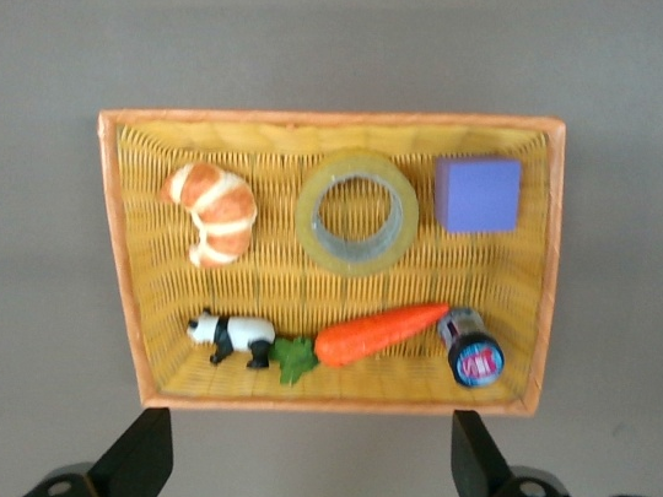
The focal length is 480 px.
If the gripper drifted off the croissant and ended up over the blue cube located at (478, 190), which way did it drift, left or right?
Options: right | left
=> right
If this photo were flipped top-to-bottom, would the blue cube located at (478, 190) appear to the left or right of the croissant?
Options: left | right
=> right
